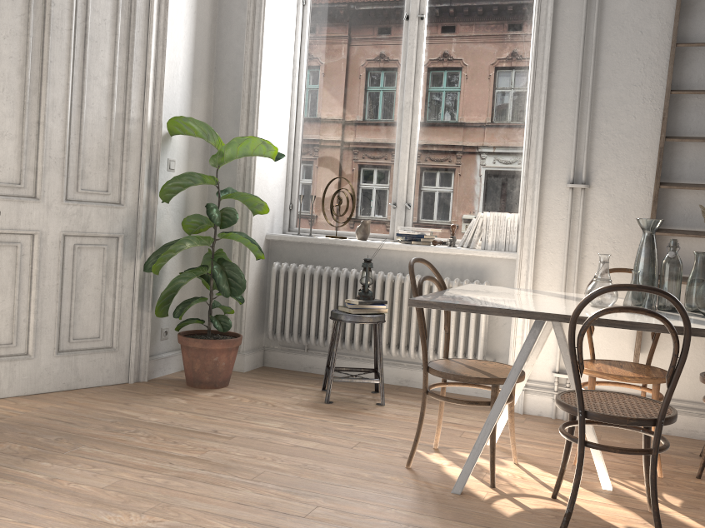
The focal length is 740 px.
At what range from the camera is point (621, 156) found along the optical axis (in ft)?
13.6

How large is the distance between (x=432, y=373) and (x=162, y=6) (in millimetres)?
2808

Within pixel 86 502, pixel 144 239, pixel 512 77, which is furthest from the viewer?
pixel 512 77

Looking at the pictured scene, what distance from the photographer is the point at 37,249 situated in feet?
13.3

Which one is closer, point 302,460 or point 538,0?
point 302,460

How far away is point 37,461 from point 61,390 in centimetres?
122

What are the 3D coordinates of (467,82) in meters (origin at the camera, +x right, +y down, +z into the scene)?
(0.78, -1.23, 4.95)

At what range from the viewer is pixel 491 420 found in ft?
9.55

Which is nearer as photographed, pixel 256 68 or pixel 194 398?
pixel 194 398

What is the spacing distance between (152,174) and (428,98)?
1.92m

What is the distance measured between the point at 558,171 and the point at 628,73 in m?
0.66

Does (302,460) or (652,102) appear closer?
(302,460)

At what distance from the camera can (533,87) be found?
4288 millimetres

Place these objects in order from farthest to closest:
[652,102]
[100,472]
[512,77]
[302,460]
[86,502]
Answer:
[512,77] > [652,102] > [302,460] > [100,472] > [86,502]

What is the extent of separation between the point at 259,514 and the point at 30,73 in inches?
106

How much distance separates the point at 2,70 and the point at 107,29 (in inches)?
25.7

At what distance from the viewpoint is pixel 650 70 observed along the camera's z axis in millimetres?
4063

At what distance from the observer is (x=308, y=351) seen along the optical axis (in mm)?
5170

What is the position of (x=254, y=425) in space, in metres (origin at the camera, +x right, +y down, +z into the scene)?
(-0.49, 0.82, 3.77)

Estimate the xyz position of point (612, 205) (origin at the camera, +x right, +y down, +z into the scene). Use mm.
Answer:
(1482, -334, 4157)

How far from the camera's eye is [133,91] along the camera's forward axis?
4375 millimetres

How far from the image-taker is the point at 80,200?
4223 millimetres

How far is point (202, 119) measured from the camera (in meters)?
4.99
